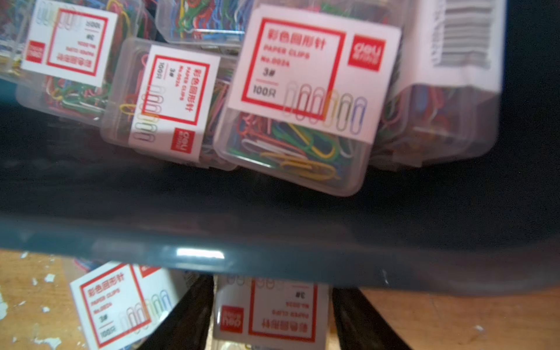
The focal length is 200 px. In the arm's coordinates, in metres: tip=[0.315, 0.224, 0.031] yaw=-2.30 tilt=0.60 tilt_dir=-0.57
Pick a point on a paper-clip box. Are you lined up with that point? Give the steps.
Paper-clip box: at (269, 315)
Spot straight below the gripper: (275, 283)
Error right in the image ~ -0.002 m
Error up in the image ~ -0.010 m
Image right, in the arm's axes = (cos(yaw), sin(yaw)) = (cos(-2.30), sin(-2.30)) = (-0.666, -0.746)
Image up, in the arm's axes = (-sin(yaw), cos(yaw)) = (0.746, -0.666)
Move = error right * image right + error up * image up = -0.002 * (-0.666, -0.746) + (-0.010) * (0.746, -0.666) = (-0.006, 0.008) m
Goal = tip + move = (0.315, 0.224) + (-0.006, 0.008) = (0.309, 0.232) m
Distance to move = sqrt((-0.006)**2 + 0.008**2) = 0.010 m
Lined up (within 0.02 m)? 0.010 < 0.02, so yes
